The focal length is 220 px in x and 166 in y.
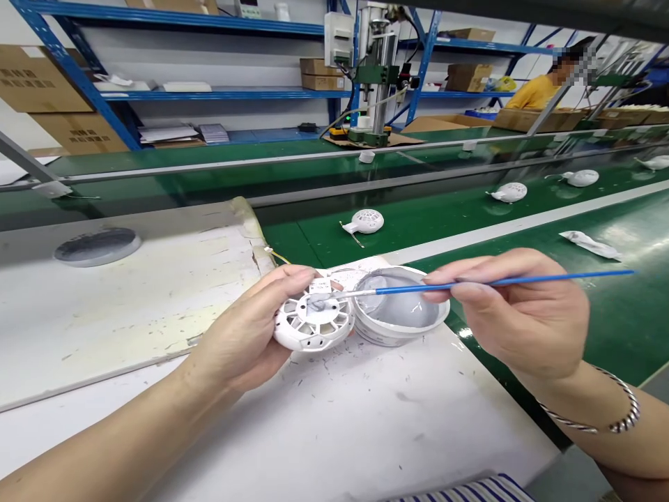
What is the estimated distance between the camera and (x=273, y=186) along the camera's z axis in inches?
79.95

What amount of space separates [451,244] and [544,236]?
0.716 feet

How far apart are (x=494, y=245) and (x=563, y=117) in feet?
4.995

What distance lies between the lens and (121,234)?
395 mm

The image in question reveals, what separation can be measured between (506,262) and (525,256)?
0.47 inches

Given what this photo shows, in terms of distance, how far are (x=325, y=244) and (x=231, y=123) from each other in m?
2.445

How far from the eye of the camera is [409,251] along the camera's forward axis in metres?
0.402

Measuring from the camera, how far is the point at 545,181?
69.3 cm

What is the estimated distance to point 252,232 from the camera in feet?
1.311

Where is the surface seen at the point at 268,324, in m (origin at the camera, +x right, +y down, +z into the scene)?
(-0.041, 0.062, 0.142)

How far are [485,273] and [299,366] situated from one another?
0.243 metres

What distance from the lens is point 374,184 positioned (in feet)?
2.118

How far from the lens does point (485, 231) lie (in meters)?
0.441

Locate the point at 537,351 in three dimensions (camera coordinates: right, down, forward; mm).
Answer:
(108, 71, 108)

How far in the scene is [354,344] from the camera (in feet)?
0.880

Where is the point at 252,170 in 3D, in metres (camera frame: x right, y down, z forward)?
(-0.685, -0.905, 1.913)

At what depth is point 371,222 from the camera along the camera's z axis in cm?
42.4
